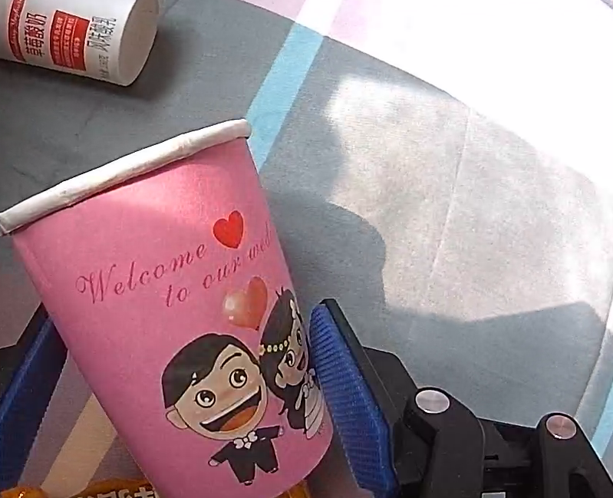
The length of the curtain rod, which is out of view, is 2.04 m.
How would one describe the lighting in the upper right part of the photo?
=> The upper right is very bright and overexposed.
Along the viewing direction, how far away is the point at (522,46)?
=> 21.5 centimetres
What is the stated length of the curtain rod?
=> 2.04 m
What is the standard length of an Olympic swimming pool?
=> 50 metres
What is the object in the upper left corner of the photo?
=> A white container with red printing
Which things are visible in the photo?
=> The photo shows a pink paper cup, a white container with red printing, a blue and black gripper, part of an orange package and a striped cloth surface.
